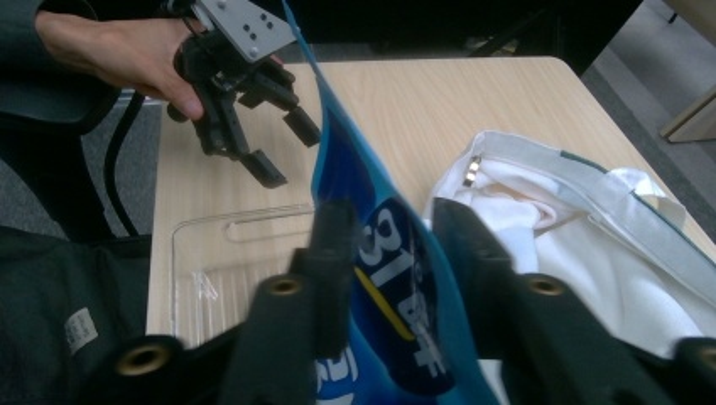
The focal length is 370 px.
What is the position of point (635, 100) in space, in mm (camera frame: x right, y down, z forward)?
(1160, -425, 1516)

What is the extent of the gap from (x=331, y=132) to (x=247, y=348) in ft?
0.395

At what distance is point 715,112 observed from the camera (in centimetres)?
129.6

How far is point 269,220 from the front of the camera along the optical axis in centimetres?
36.4

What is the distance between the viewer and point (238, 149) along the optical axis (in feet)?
1.011

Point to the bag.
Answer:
(355, 169)

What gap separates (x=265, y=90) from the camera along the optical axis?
338mm

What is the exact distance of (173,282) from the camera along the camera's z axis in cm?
31.5

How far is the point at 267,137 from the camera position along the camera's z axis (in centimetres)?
42.2

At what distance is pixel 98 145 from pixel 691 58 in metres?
2.525

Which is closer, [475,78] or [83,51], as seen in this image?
[83,51]

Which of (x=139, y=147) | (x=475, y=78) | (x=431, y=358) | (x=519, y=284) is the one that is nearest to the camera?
(x=519, y=284)

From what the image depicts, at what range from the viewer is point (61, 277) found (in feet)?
1.208

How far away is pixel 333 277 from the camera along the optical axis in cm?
7.6

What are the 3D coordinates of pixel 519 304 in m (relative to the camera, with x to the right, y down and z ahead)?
(0.029, 0.018, 0.066)

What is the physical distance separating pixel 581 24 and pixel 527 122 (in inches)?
38.99

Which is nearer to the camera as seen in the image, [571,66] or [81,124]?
[81,124]

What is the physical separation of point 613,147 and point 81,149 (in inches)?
26.66
